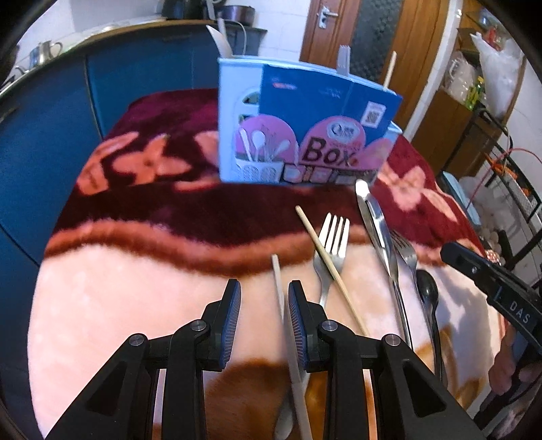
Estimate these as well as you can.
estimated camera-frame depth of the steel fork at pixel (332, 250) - 0.16m.
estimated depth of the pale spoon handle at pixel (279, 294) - 0.13m.
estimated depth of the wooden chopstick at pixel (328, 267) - 0.15m.
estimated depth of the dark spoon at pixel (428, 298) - 0.14m.
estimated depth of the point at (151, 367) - 0.06m.
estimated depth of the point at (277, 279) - 0.14m.
